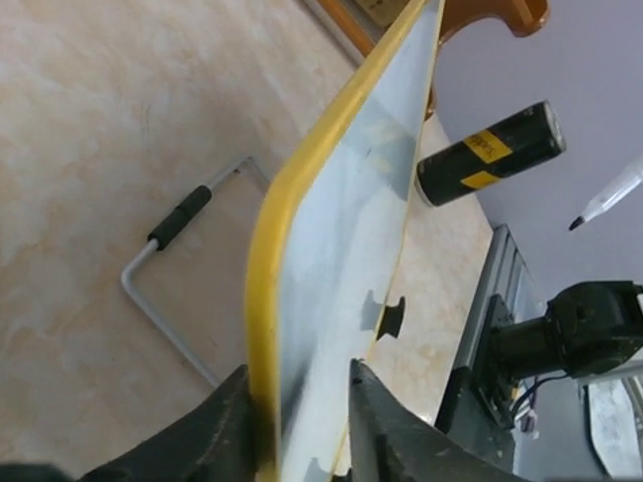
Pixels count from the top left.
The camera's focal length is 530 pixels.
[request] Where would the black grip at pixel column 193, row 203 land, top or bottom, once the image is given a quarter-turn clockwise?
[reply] top
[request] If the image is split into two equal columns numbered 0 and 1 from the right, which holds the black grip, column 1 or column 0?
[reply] column 1
